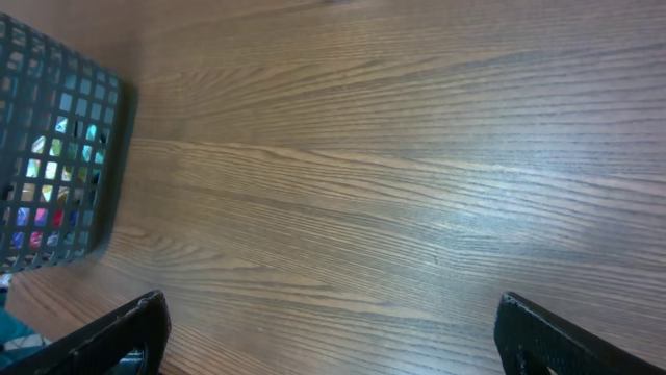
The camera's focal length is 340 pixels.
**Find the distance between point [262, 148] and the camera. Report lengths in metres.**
approx. 0.488 m

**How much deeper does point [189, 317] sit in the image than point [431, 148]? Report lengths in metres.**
approx. 0.134 m

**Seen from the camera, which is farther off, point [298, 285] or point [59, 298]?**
point [59, 298]

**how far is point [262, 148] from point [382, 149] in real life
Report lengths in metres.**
approx. 0.181 m

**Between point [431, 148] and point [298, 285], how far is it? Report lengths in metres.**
approx. 0.236 m

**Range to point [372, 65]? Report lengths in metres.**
approx. 0.424 m

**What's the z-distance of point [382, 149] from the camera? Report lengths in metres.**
approx. 0.403 m

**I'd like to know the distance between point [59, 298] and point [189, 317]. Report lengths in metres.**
approx. 0.382 m

